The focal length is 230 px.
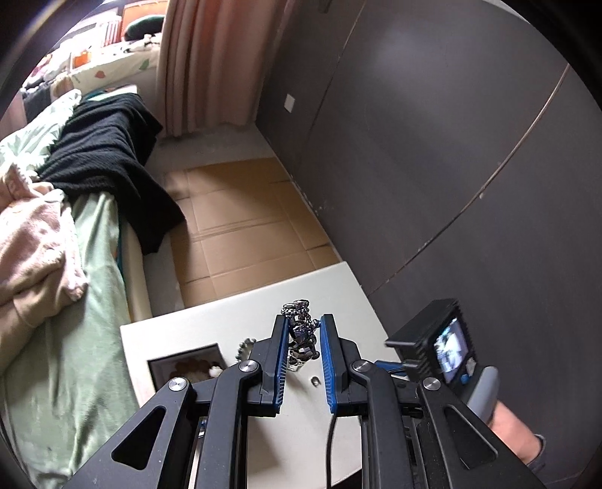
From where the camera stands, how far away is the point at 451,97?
0.412m

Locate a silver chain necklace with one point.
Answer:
[301,331]

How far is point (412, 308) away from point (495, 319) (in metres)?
0.322

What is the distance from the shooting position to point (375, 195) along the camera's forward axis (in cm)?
78.2

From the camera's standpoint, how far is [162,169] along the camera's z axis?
3.447 feet

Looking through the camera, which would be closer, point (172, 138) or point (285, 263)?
point (285, 263)

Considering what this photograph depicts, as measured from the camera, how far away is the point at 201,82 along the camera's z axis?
0.952 m

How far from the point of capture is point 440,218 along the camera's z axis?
22.99 inches

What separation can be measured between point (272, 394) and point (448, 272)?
0.695 metres

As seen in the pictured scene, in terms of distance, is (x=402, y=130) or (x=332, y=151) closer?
(x=402, y=130)

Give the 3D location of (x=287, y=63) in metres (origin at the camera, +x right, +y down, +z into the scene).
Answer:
(-0.087, -1.119, 0.952)

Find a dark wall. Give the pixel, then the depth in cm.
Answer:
(452, 151), 48.3 cm

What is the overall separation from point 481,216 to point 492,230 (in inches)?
1.79

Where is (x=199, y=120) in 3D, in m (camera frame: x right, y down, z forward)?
(-0.666, -0.912, 1.192)

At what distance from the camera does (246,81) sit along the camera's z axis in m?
1.073

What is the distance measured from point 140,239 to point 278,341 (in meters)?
0.820

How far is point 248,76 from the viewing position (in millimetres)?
1044

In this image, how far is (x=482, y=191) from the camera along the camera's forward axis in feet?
1.457
